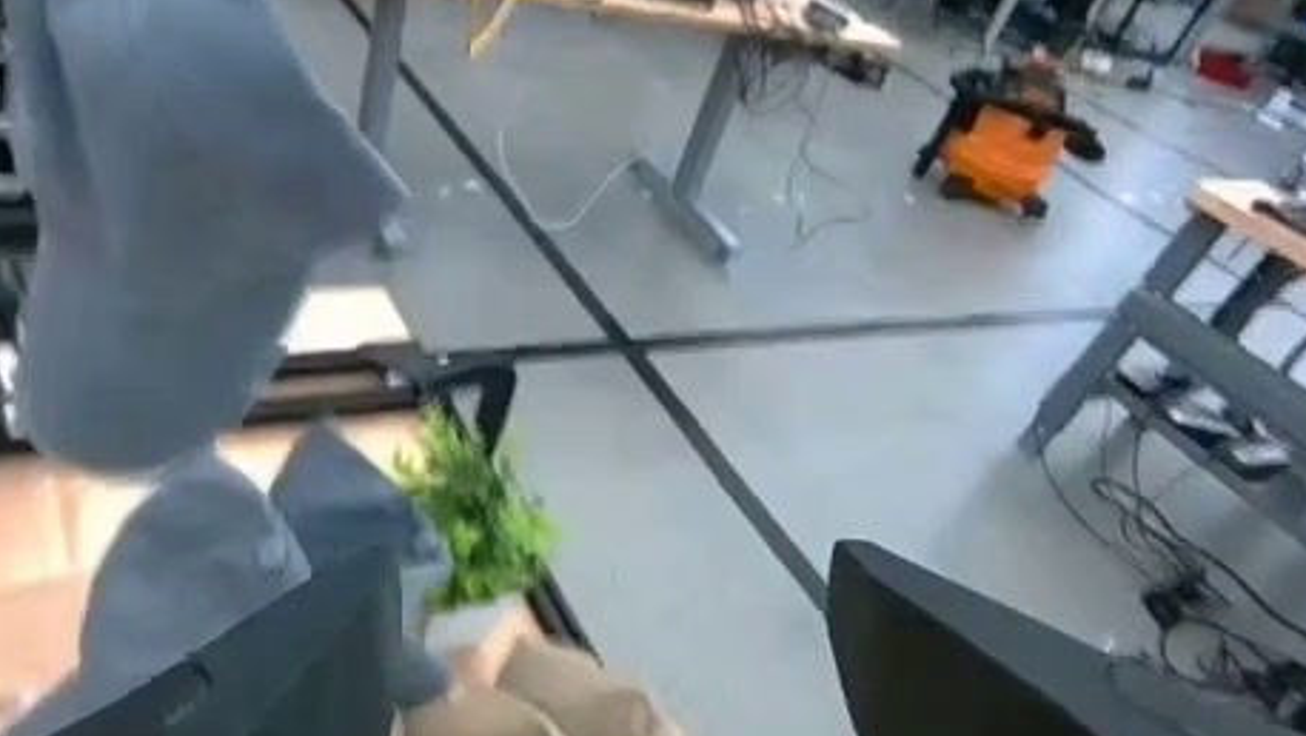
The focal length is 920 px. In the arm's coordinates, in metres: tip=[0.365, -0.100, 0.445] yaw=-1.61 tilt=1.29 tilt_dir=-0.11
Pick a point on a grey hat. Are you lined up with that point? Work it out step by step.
Grey hat: pixel (161, 189)
Spot straight below the gripper: below the image
Error right in the image ~ -0.100 m
Error up in the image ~ 0.160 m
Image right, in the arm's axes = (cos(yaw), sin(yaw)) = (cos(-1.61), sin(-1.61)) = (-0.039, -0.999)
Image up, in the arm's axes = (-sin(yaw), cos(yaw)) = (0.999, -0.039)
Move = error right * image right + error up * image up = -0.100 * (-0.039, -0.999) + 0.160 * (0.999, -0.039) = (0.164, 0.094) m
Target = tip + move = (0.365, -0.100) + (0.164, 0.094) = (0.529, -0.006) m
Distance to move = sqrt(0.164**2 + 0.094**2) = 0.189 m
Lined up (within 0.02 m)? 0.189 >= 0.02, so no
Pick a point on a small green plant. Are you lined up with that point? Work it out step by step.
Small green plant: pixel (471, 520)
Spot straight below the gripper: below the image
Error right in the image ~ 0.027 m
Error up in the image ~ 0.330 m
Image right, in the arm's axes = (cos(yaw), sin(yaw)) = (cos(-1.61), sin(-1.61)) = (-0.039, -0.999)
Image up, in the arm's axes = (-sin(yaw), cos(yaw)) = (0.999, -0.039)
Move = error right * image right + error up * image up = 0.027 * (-0.039, -0.999) + 0.330 * (0.999, -0.039) = (0.329, -0.040) m
Target = tip + move = (0.365, -0.100) + (0.329, -0.040) = (0.694, -0.140) m
Distance to move = sqrt(0.329**2 + (-0.040)**2) = 0.331 m
Lined up (within 0.02 m)? 0.331 >= 0.02, so no
